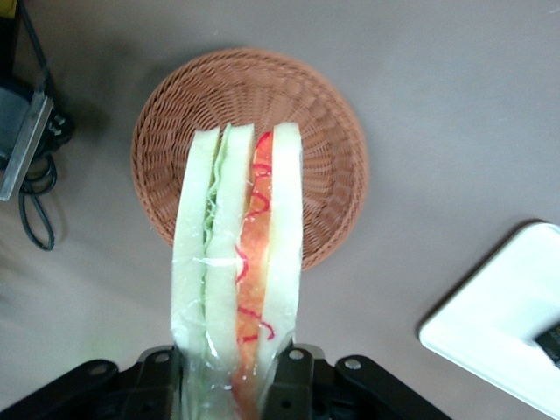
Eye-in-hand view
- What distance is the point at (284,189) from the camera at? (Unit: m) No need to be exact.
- Around 0.13 meters.
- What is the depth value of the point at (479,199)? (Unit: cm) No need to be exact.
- Roughly 46 centimeters from the viewpoint.
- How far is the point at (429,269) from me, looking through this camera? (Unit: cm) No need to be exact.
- The point at (429,269) sits about 51 centimeters away.
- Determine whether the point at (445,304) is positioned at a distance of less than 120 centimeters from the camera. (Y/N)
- Y
